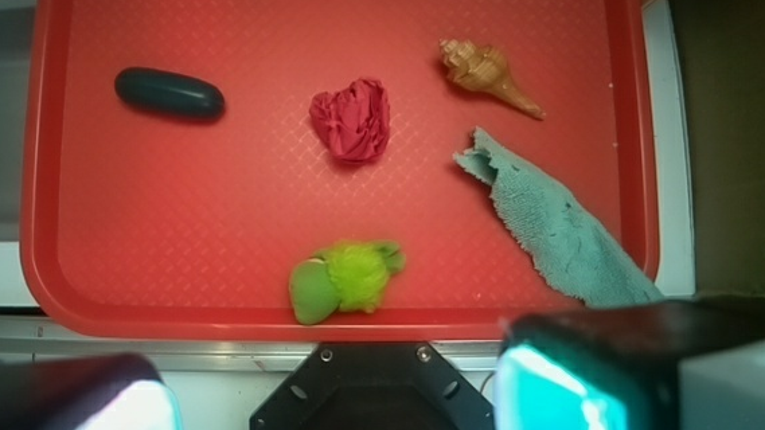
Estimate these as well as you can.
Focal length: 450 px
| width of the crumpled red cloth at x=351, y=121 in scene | 4.8 cm. |
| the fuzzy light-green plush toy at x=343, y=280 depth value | 25.5 cm. |
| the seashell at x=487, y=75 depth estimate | 28.3 cm. |
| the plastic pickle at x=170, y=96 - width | 2.7 cm. |
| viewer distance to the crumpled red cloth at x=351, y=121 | 27.4 cm. |
